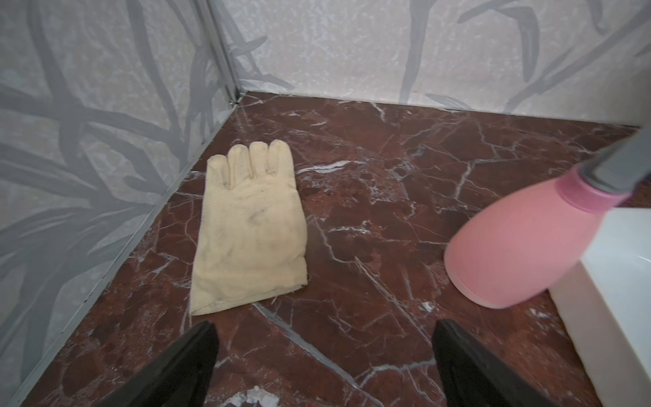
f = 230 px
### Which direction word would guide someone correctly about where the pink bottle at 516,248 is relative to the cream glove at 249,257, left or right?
right

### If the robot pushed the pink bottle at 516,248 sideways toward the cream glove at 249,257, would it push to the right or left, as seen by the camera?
left

